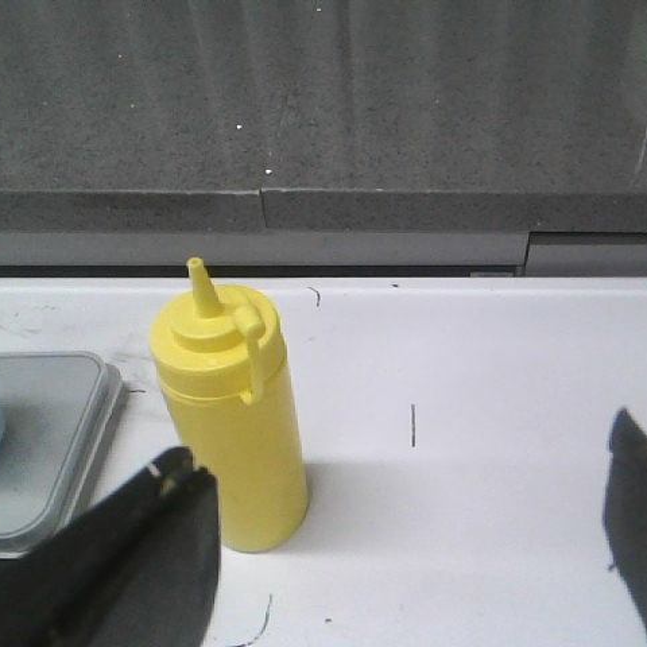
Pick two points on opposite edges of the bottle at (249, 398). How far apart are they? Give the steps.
Physical size ≈ 5.8 cm
Opposite edges: (172, 418), (291, 388)
Size in the image = √((291 − 172)² + (418 − 388)²) = 123 px
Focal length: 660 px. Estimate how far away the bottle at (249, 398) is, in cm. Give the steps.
Distance from the camera = focal length × physical size ÷ size in the image = 660 × 5.8 ÷ 123 = 31.1 cm
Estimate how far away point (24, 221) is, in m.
0.543
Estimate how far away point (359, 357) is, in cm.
51.8
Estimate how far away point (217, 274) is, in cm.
59.4
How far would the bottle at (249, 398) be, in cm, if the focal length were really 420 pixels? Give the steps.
Distance from the camera = focal length × physical size ÷ size in the image = 420 × 5.8 ÷ 123 = 19.8 cm
